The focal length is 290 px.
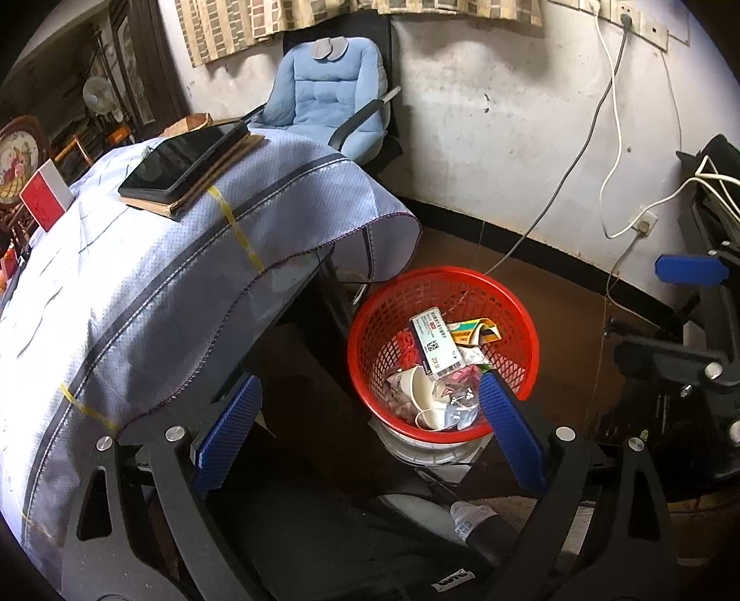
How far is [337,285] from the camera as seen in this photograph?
0.342 metres

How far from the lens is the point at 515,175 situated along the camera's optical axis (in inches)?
30.80

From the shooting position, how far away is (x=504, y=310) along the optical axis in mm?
317

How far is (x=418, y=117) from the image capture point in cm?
80.2

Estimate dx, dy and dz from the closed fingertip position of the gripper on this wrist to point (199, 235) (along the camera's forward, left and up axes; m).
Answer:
(0.011, 0.100, 0.070)

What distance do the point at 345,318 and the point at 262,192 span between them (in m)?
0.245

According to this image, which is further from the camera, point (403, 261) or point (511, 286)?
point (511, 286)

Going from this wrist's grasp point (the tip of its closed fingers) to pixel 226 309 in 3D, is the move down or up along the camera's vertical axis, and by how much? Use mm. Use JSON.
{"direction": "up", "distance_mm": 26}

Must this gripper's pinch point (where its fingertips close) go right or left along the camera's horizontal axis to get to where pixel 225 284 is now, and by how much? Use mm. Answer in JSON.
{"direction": "left", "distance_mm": 94}

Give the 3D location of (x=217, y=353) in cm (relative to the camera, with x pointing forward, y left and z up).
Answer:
(18.8, 11.5, -4.3)

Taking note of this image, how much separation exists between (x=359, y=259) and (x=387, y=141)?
64.0 centimetres

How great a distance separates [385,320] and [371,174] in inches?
21.28

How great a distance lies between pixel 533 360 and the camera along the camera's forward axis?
256 millimetres

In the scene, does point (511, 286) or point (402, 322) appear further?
point (511, 286)

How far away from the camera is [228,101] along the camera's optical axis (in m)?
1.108

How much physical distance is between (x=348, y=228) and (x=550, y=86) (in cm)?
75.6

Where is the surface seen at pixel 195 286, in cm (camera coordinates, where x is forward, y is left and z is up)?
(14.6, 10.4, 0.5)

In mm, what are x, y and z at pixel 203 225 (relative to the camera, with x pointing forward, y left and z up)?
(143, 99, 41)

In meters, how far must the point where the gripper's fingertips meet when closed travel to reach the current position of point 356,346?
0.169

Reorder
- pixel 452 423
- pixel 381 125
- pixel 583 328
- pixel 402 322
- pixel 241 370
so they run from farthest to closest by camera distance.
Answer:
pixel 583 328 > pixel 381 125 > pixel 402 322 > pixel 452 423 > pixel 241 370

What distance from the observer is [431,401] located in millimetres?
310

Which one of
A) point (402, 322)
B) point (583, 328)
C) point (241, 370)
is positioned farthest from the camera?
point (583, 328)

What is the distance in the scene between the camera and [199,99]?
1180 mm

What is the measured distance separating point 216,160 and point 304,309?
226 mm

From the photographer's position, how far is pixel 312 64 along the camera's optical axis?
67.1 cm

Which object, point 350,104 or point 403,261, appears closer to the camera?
point 403,261

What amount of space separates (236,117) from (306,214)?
149.0 cm
